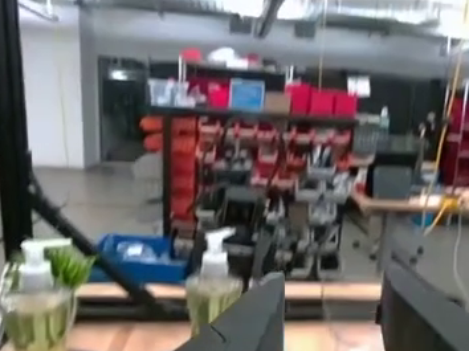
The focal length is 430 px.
If a wipe transition reveals the image starting from the right edge, is the gripper revealed before or after the white pump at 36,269?
before
Is the left half of the image free of the white pump?
no
Is it false that the bottle at 39,305 sits left of the photo's centre?
no
